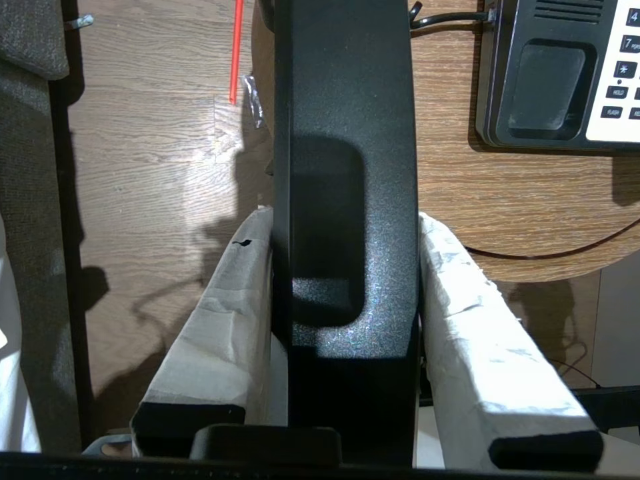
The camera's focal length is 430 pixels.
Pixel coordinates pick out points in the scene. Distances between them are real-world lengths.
how far between the spot at (195, 349) and the spot at (311, 313) The distance is about 3 cm.
Distance of the spot at (120, 90) from the lens? Approximately 80 cm.
Out of the spot at (96, 77) and the spot at (324, 183), which one is the farther away? It would be the spot at (96, 77).
How much distance separates the camera from the spot at (195, 349)? That's 6 cm.
